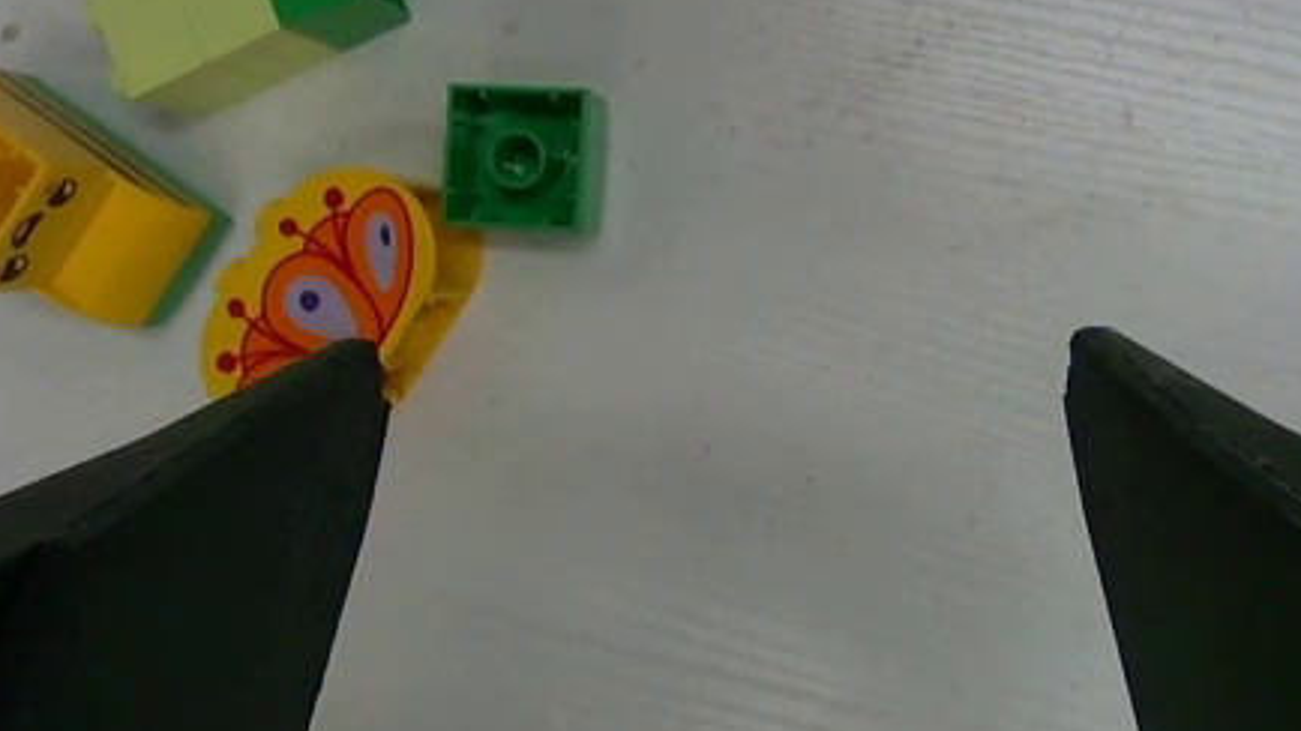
Input: Estimate the camera's range to the small dark green square brick at 523,145.
Options: 270 millimeters | 569 millimeters
Output: 270 millimeters
Input: how wide is the small dark green square brick at 523,145, more than 17 millimeters?
Options: Yes | No
Output: Yes
